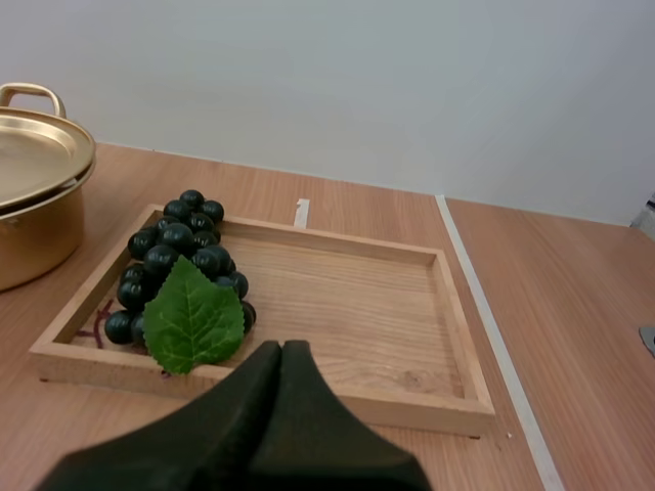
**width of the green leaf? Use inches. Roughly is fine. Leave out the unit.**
2

